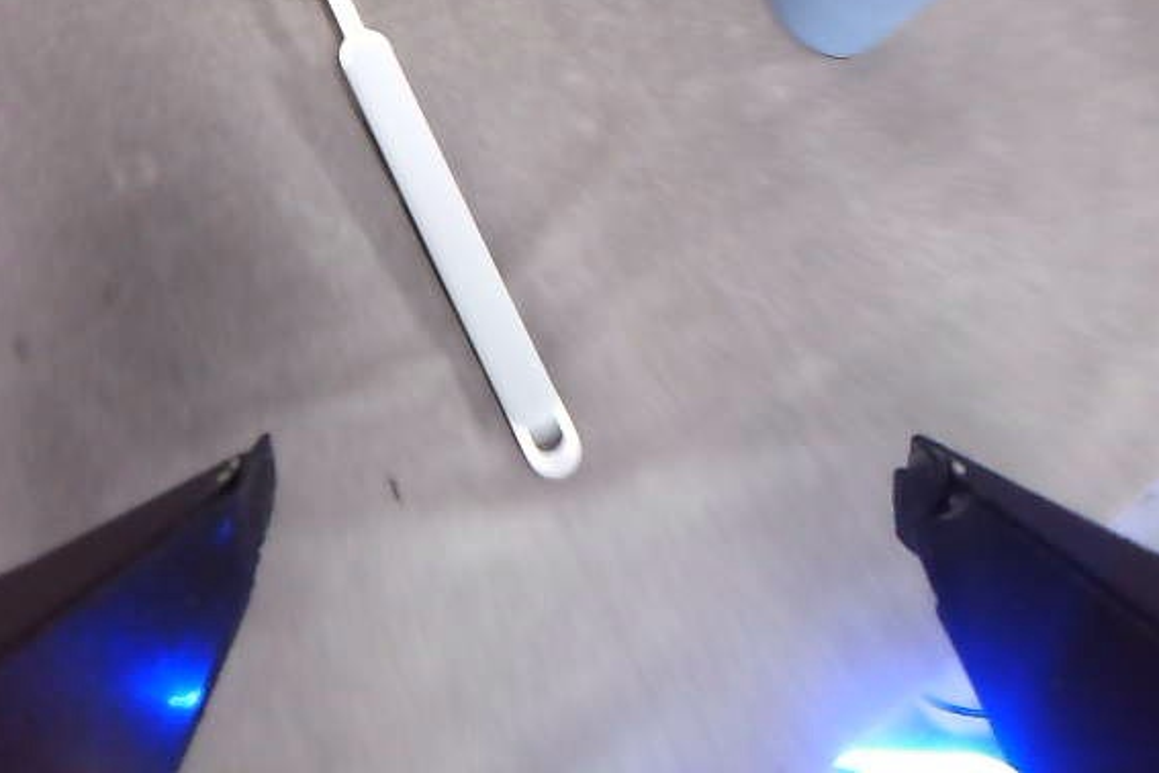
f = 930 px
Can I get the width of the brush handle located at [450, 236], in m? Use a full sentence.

The real-world width of the brush handle located at [450, 236] is close to 0.019 metres.

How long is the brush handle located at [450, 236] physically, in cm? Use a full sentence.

The overall length of the brush handle located at [450, 236] works out to 17.4 centimetres.

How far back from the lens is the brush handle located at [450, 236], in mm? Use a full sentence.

The estimated depth of the brush handle located at [450, 236] from the camera is 318 millimetres.

